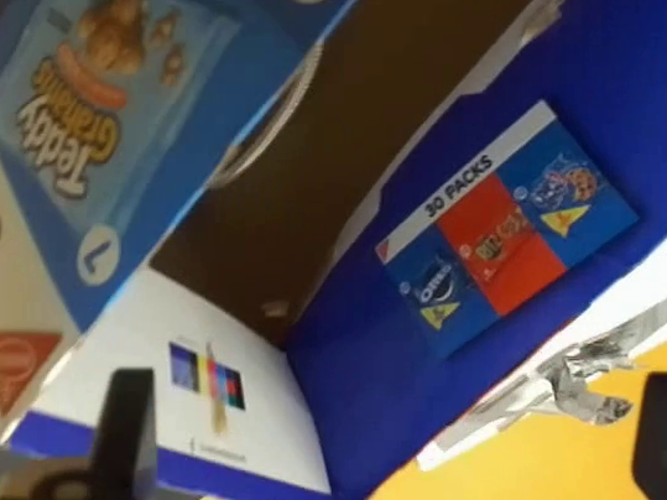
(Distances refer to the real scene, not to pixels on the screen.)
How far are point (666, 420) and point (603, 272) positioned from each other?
14.8 cm

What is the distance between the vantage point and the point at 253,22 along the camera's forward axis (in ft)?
0.637

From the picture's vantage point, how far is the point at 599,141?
0.305m

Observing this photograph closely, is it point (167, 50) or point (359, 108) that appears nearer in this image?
point (167, 50)

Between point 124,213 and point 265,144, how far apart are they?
0.221 meters

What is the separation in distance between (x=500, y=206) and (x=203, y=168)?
0.153m

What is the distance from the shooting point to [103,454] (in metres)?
0.123

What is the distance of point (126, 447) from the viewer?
4.90 inches

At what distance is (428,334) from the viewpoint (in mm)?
331

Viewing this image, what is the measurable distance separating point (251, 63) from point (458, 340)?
0.531 feet

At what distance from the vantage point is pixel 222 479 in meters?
0.291

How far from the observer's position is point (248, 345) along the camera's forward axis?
341mm

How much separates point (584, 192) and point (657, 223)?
2.4cm

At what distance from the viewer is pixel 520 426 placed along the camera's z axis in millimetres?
898

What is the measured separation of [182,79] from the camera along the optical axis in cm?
20.4

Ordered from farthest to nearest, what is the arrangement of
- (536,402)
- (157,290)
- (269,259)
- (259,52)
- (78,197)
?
(536,402)
(269,259)
(157,290)
(78,197)
(259,52)

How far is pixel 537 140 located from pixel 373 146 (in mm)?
73

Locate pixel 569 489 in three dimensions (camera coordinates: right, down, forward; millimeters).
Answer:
(267, 275, 1071)

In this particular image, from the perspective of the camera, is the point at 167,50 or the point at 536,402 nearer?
the point at 167,50

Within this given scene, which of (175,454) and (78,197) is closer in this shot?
(78,197)

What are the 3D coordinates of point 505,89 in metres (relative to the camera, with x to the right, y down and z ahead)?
(0.059, -0.056, 0.326)

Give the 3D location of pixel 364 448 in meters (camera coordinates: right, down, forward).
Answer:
(0.011, 0.075, 0.343)

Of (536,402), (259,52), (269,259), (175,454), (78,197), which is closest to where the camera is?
(259,52)
